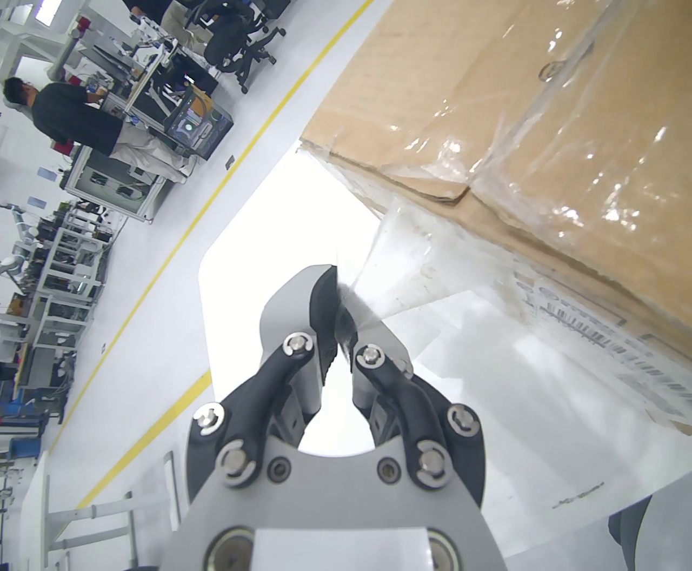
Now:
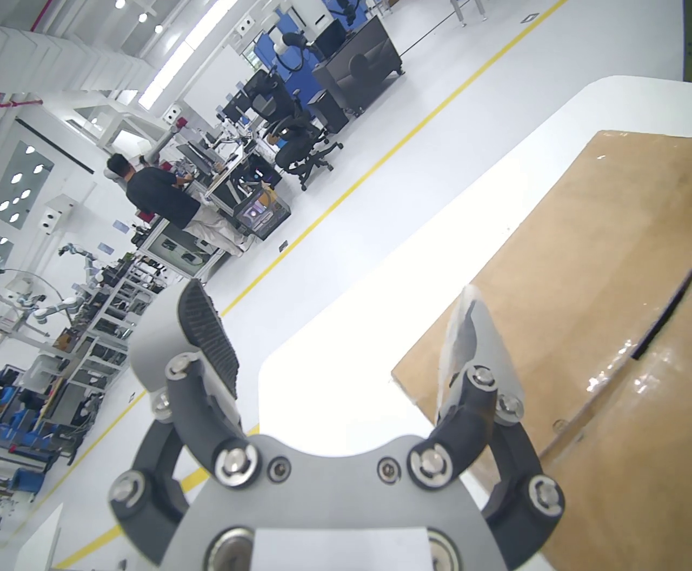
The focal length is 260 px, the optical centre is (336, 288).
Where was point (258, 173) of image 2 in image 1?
[188, 79]
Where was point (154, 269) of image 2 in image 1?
[95, 215]
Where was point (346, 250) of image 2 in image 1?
[299, 154]
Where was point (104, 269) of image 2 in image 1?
[38, 223]
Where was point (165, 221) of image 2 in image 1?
[87, 149]
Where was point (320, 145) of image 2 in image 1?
[259, 34]
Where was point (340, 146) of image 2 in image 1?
[282, 32]
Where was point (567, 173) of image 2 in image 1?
out of view
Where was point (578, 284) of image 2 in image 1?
out of view
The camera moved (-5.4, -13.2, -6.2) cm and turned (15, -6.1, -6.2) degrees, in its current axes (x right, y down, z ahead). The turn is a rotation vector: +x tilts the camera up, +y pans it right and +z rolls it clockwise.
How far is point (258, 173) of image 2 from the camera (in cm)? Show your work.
Match in image 1: (188, 79)
Lens distortion: too large to triangulate
Estimated depth ≈ 381.1 cm
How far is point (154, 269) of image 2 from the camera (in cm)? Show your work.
Match in image 1: (95, 215)
Lens distortion: too large to triangulate
Estimated depth ≈ 498.3 cm
